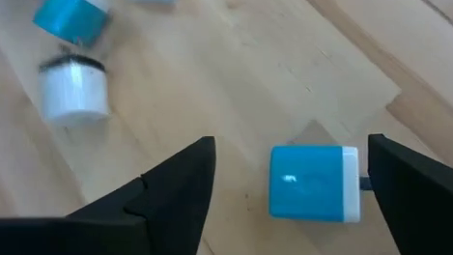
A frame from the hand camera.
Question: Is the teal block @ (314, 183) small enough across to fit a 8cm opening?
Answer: yes

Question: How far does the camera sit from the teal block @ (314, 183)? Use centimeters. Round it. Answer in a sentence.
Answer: The photo places the teal block @ (314, 183) at a depth of 14cm.

